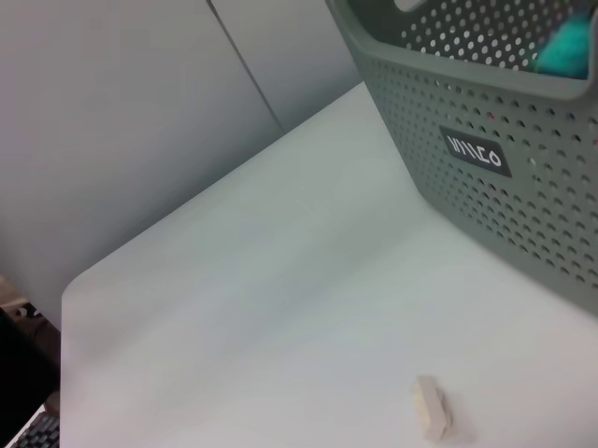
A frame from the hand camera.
- distance camera the bin wall at column 505, row 177
Tell me briefly.
- The bin wall at column 505, row 177 sits 0.292m from the camera.
- distance camera the block at column 432, row 408
Tell me briefly.
- The block at column 432, row 408 sits 0.307m from the camera.
- distance camera the point at column 387, row 408
Tell me briefly.
- The point at column 387, row 408 sits 0.336m from the camera.
- distance camera the point at column 161, row 320
Tell me briefly.
- The point at column 161, row 320 sits 0.534m from the camera.
- distance camera the point at column 575, row 87
Tell me briefly.
- The point at column 575, row 87 sits 0.205m from the camera.
